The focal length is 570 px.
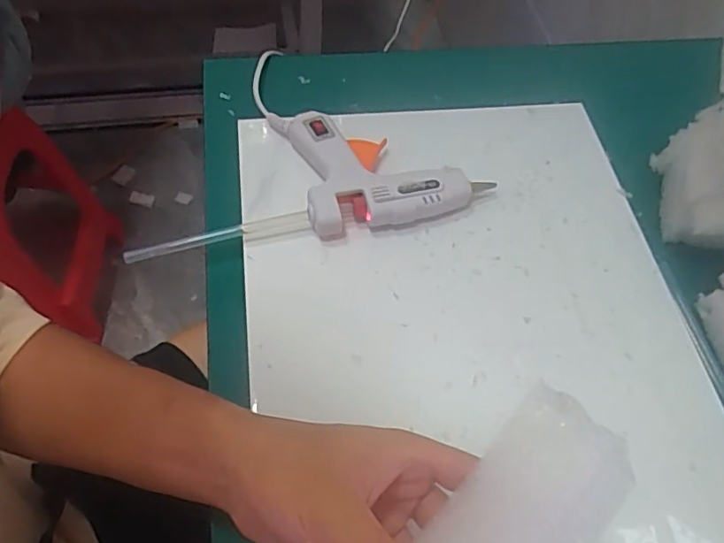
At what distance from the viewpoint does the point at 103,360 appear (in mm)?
346

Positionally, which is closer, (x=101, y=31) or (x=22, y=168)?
(x=22, y=168)

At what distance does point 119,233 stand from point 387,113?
37.55 inches

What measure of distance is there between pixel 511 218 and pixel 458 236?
0.046 m

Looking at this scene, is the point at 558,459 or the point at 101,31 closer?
the point at 558,459

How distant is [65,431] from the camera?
0.325 metres

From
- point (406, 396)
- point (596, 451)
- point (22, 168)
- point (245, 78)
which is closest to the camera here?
point (596, 451)

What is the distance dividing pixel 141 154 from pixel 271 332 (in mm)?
1265

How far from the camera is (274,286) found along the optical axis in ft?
1.283

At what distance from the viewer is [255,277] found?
1.291ft

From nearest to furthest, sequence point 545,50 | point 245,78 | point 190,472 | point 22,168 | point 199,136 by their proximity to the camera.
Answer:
point 190,472 < point 245,78 < point 545,50 < point 22,168 < point 199,136

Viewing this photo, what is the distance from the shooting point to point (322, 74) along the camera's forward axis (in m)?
0.515

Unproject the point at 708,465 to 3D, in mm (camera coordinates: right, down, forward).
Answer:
(212, 119, 346)

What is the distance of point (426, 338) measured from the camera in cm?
38.0

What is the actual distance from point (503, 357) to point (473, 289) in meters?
0.053

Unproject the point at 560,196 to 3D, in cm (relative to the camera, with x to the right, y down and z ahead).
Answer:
(15.8, -5.9, 44.9)

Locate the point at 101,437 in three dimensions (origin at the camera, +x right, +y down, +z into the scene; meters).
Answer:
(-0.146, 0.093, 0.316)

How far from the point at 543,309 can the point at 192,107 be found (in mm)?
1346

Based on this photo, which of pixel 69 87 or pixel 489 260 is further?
pixel 69 87

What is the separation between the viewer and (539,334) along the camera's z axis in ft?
1.263

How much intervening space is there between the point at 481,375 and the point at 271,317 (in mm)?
144

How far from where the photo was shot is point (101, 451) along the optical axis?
12.32 inches

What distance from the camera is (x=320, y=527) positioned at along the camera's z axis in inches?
9.16
